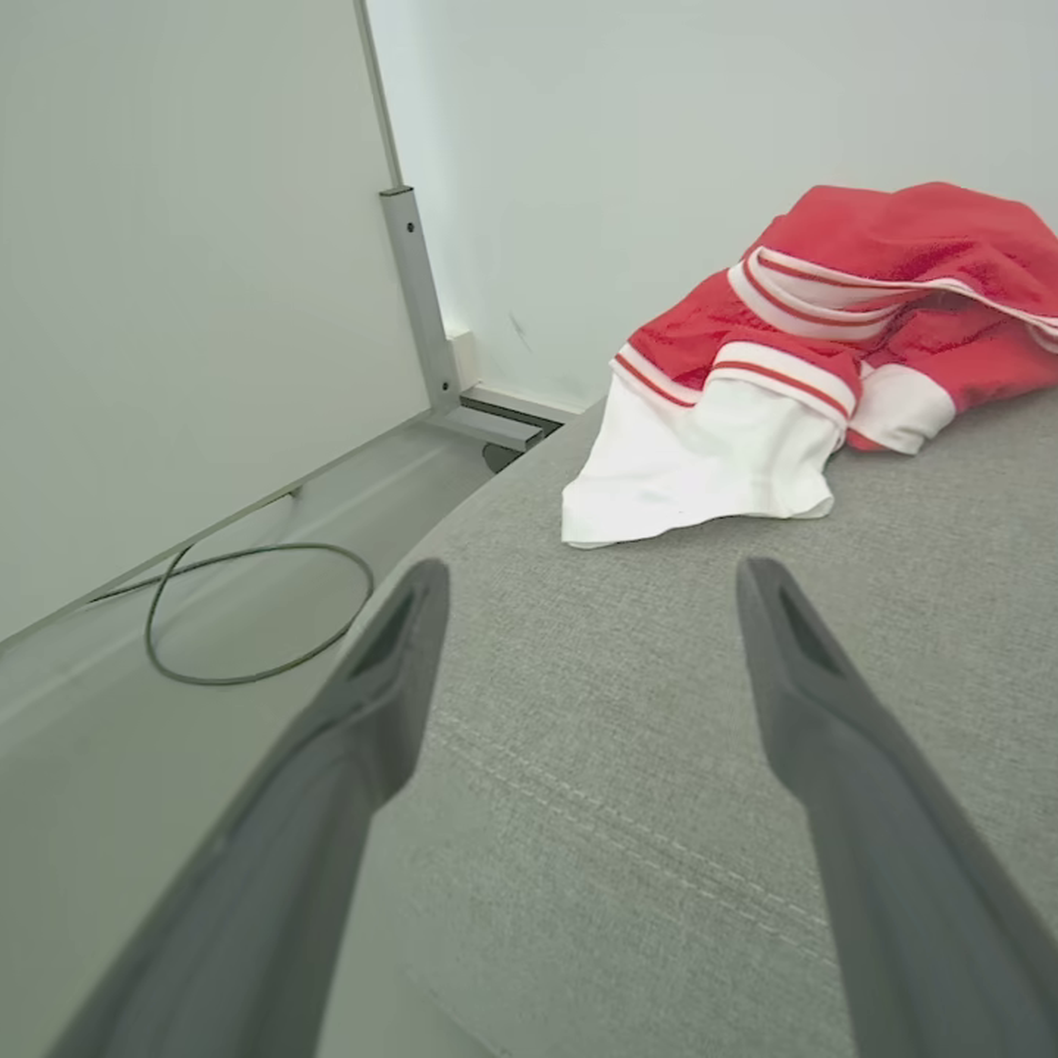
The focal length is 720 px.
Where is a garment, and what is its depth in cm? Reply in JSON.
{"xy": [908, 306], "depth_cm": 34.2}
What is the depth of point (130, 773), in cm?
62.6
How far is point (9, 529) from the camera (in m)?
0.645
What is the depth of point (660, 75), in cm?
73.2
